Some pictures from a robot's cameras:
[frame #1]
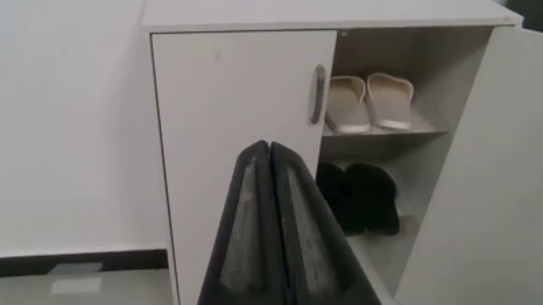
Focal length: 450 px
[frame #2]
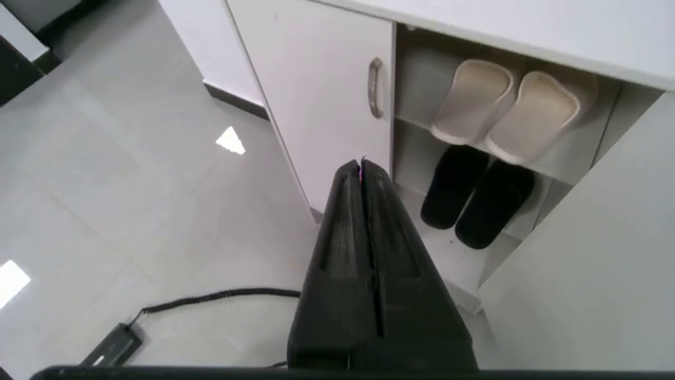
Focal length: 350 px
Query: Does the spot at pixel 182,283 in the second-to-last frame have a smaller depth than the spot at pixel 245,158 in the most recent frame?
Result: yes
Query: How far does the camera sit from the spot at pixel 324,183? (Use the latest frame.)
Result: 91.3 cm
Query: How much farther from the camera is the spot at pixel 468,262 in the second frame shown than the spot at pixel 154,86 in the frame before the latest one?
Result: 21.8 cm
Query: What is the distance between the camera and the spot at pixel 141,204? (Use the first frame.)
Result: 107.5 cm
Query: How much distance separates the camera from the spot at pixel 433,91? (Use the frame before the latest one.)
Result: 86.5 cm
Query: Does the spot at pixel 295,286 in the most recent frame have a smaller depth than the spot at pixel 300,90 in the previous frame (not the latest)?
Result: no
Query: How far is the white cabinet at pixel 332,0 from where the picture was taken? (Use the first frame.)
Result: 69.7 cm
